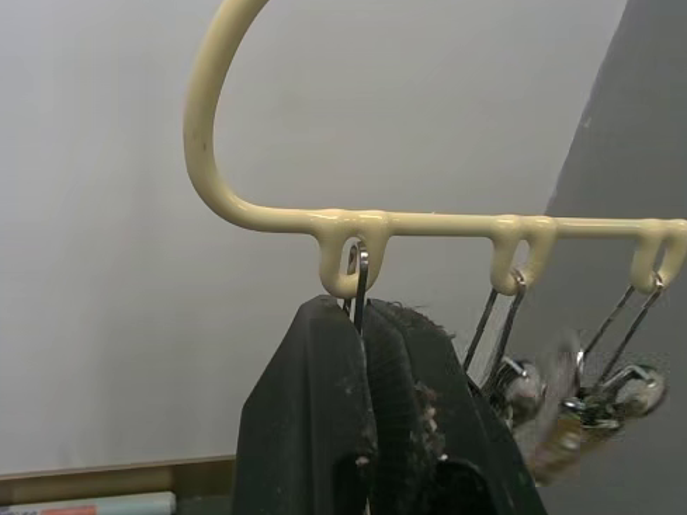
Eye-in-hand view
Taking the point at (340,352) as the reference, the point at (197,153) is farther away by 3 cm.
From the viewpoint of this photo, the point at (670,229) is 17 cm away.
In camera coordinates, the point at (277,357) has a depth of 8 cm.
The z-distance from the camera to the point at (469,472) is 6 cm.
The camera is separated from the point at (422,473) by 6 cm.
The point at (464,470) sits 6 cm from the camera.
